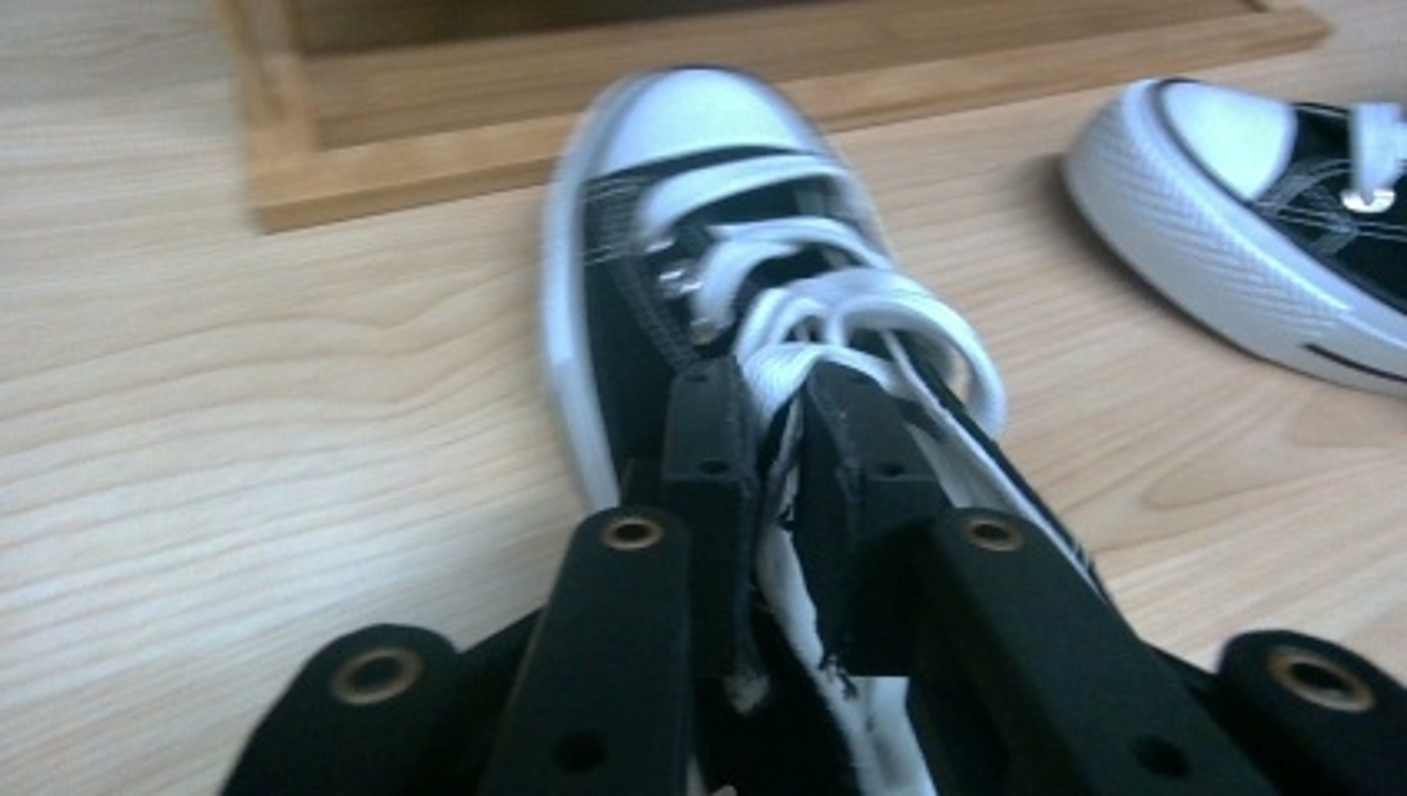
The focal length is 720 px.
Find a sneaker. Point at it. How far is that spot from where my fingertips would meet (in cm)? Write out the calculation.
Where the fingertips would meet: at (769, 439), depth ≈ 11.2 cm
Sneaker: at (1232, 187), depth ≈ 20.2 cm
Ahead = object depth - fingertip depth = 20.2 - 11.2 = 9.0 cm
Right of the fingertips ≈ 14.1 cm
Down from the fingertips ≈ -6.6 cm
Straight-line distance = sqrt(ahead^2 + right^2 + down^2) = sqrt(9.0^2 + 14.1^2 + (-6.6)^2) = 18.0 cm
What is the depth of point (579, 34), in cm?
27.3
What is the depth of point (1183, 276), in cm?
21.4
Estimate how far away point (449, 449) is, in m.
0.175
